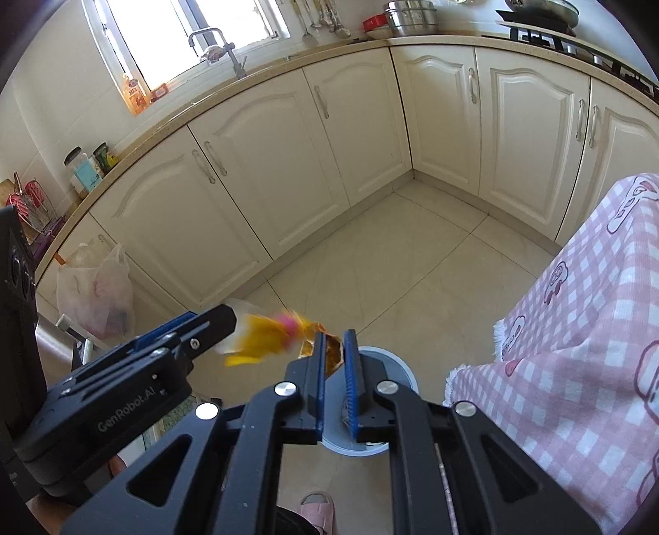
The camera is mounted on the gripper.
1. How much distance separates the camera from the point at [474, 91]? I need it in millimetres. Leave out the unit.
620
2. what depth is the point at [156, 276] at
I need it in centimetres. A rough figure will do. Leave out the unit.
80
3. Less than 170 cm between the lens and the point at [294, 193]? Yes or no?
yes
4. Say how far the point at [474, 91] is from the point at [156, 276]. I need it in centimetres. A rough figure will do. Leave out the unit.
135
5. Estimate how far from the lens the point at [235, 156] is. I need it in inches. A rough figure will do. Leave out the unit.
29
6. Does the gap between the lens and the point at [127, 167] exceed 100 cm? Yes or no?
no
